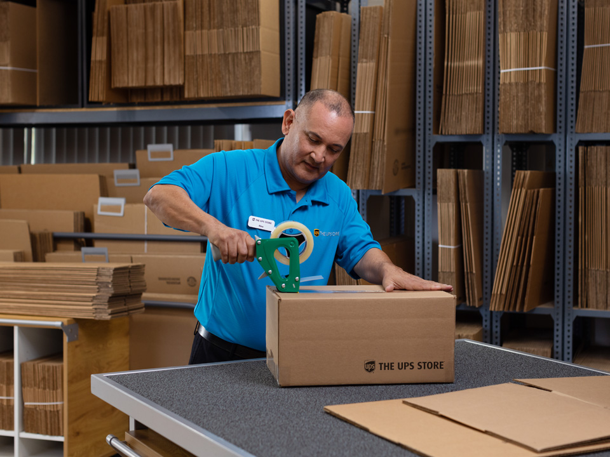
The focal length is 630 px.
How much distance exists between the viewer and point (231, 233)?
54.5 inches

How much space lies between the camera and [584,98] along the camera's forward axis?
2623 millimetres

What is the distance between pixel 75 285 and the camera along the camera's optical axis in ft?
9.12

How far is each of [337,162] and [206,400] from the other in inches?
72.5

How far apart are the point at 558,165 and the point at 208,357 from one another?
1.72 meters

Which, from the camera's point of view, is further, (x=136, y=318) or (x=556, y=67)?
(x=136, y=318)

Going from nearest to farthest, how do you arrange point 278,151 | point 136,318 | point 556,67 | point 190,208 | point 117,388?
point 117,388, point 190,208, point 278,151, point 556,67, point 136,318

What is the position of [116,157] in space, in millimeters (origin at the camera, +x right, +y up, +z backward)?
(-1232, 468, -4121)

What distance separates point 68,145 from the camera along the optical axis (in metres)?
4.22

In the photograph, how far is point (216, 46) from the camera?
3018mm

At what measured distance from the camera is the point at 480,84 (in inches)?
108

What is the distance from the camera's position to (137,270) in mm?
2914

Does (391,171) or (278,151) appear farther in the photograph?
(391,171)

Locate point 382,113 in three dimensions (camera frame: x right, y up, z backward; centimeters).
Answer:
(34, 51, -279)

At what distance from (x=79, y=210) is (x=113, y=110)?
559 millimetres

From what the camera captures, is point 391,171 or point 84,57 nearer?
point 391,171

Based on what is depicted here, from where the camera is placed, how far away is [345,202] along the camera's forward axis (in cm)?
192

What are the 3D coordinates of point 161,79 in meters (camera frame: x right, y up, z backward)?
(-0.71, 0.74, -3.12)

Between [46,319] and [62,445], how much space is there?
723 millimetres

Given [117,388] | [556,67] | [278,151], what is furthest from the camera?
[556,67]

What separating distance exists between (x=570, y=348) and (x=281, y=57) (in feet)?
6.20

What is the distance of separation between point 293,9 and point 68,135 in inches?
77.8

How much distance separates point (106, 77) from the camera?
10.5 ft
